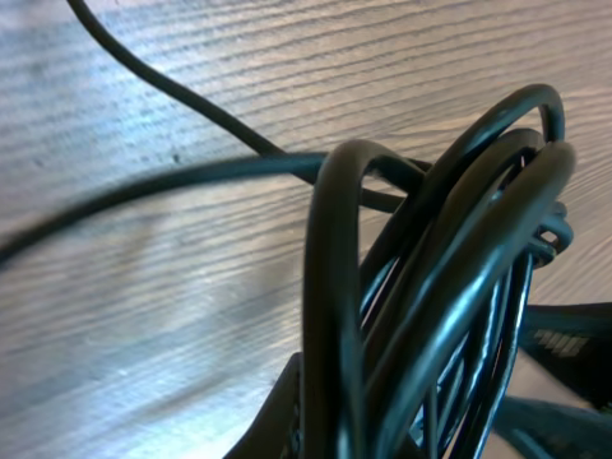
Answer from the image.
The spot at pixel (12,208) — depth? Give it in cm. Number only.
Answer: 18.2
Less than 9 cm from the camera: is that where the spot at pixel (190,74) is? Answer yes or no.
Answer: no
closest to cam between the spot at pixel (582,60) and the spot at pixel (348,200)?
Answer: spot at pixel (348,200)
